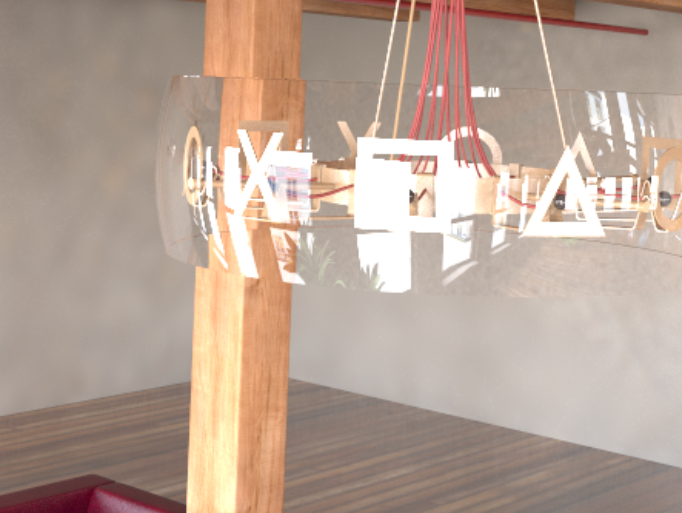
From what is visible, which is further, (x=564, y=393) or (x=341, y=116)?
(x=564, y=393)

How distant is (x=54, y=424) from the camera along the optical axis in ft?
33.8

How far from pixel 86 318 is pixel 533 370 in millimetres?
3527

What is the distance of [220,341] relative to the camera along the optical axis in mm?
5726

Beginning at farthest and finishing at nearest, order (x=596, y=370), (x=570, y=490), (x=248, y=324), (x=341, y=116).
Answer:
(x=596, y=370) > (x=570, y=490) > (x=248, y=324) > (x=341, y=116)

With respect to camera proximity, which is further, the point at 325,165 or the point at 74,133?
the point at 74,133

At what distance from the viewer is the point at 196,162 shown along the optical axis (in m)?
1.69

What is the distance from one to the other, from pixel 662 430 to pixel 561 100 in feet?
28.3

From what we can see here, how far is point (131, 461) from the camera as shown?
30.9 ft

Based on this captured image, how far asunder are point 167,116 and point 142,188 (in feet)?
31.4

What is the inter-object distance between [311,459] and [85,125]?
3.22m

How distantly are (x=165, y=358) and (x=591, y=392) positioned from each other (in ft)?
11.9

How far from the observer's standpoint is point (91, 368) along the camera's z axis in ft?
36.4

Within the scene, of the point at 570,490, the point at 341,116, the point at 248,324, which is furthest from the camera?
the point at 570,490

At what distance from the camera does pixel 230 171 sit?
164 cm

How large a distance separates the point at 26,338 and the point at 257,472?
5.20m

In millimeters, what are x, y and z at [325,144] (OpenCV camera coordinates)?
(-18, -129, 1564)

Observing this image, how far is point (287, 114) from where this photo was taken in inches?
62.6

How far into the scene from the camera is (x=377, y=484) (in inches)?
358

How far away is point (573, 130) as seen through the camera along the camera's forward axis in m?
1.55

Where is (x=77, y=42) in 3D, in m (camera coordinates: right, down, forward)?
(-2.06, -1.67, 10.58)

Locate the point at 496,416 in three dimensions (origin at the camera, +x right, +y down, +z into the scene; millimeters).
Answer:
(1201, 1220, 10763)

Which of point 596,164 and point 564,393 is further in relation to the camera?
point 564,393
